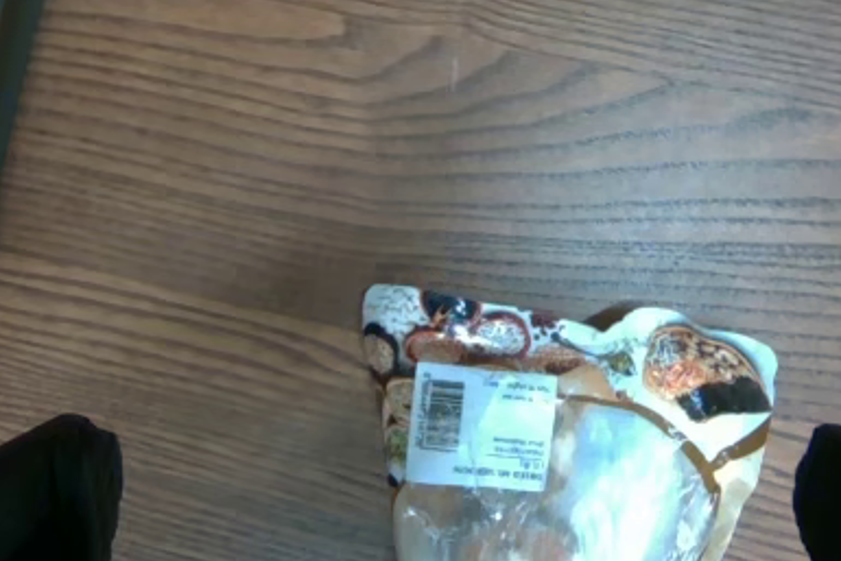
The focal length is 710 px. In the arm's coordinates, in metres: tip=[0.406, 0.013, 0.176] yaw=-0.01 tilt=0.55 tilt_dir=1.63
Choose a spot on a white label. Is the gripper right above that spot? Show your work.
White label: at (481, 411)
Spot straight below the gripper: (465, 345)
Error right in the picture ~ 0.006 m
Error up in the picture ~ -0.022 m
Picture right, in the arm's axes = (cos(yaw), sin(yaw)) = (cos(-0.01), sin(-0.01)) = (1.000, -0.010)
Picture up, in the arm's axes = (-sin(yaw), cos(yaw)) = (0.010, 1.000)
Move = error right * picture right + error up * picture up = 0.006 * (1.000, -0.010) + (-0.022) * (0.010, 1.000) = (0.006, -0.022) m
Target = tip + move = (0.406, 0.013) + (0.006, -0.022) = (0.412, -0.009) m
Length of the move = sqrt(0.006**2 + (-0.022)**2) = 0.023 m
Lined up (within 0.02 m)? 0.023 >= 0.02, so no
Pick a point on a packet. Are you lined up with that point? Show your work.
Packet: at (573, 433)
Spot straight below the gripper: (465, 345)
Error right in the picture ~ 0.038 m
Error up in the picture ~ -0.030 m
Picture right, in the arm's axes = (cos(yaw), sin(yaw)) = (cos(-0.01), sin(-0.01)) = (1.000, -0.010)
Picture up, in the arm's axes = (-sin(yaw), cos(yaw)) = (0.010, 1.000)
Move = error right * picture right + error up * picture up = 0.038 * (1.000, -0.010) + (-0.030) * (0.010, 1.000) = (0.038, -0.030) m
Target = tip + move = (0.406, 0.013) + (0.038, -0.030) = (0.444, -0.017) m
Length of the move = sqrt(0.038**2 + (-0.030)**2) = 0.048 m
Lined up (within 0.02 m)? 0.048 >= 0.02, so no
